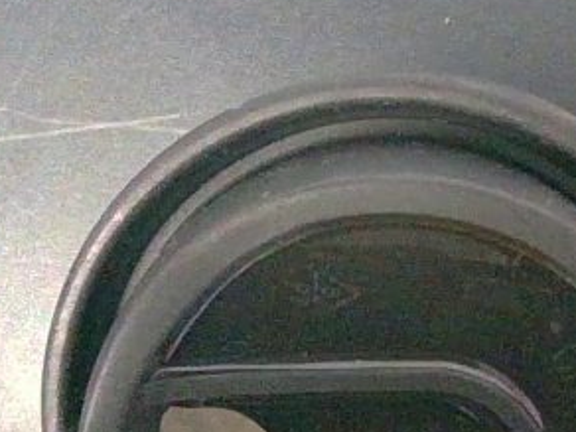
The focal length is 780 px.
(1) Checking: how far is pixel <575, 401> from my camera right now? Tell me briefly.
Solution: About 8.8 cm from the camera.
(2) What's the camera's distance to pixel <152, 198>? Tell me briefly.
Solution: 9.7 cm, roughly.
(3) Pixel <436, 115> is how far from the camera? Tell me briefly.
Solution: 9.1 cm.
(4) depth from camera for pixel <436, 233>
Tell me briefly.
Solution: 8.6 cm from the camera.
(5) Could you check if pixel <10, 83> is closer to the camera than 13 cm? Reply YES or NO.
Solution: NO
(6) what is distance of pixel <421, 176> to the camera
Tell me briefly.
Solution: 8.2 cm or so.
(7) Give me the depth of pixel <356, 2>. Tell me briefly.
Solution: I'd estimate 25.6 cm.
